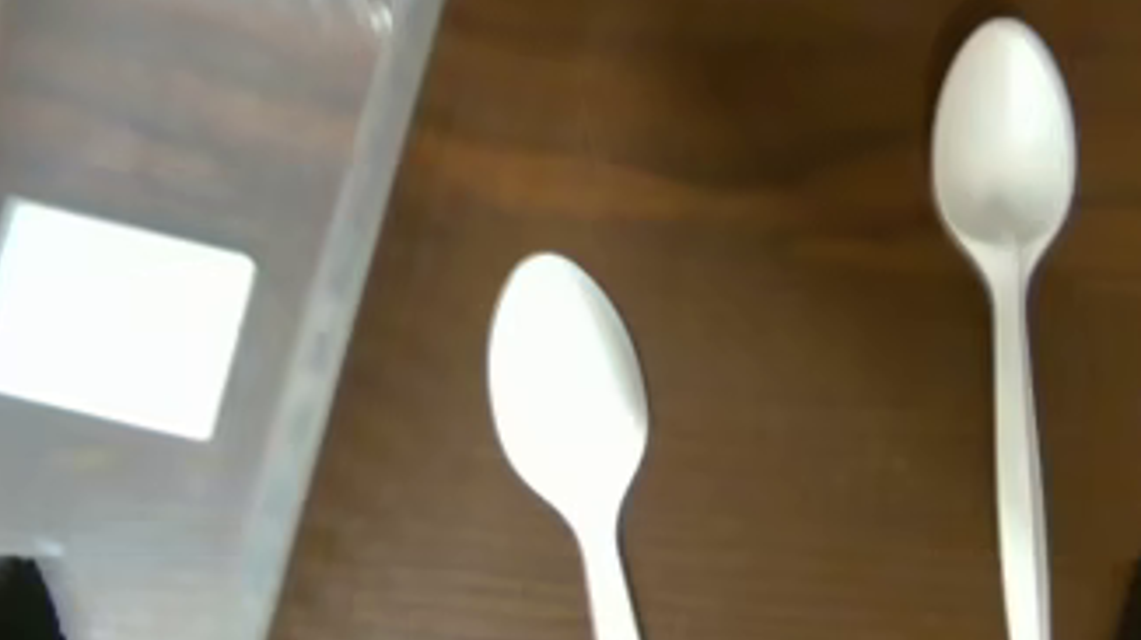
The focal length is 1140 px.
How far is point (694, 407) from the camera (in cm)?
28.3
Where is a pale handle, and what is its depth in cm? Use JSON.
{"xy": [1023, 564], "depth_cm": 28.4}
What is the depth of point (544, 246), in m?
0.286
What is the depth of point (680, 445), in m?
0.282
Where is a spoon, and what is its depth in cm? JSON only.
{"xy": [1002, 106], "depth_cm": 28.5}
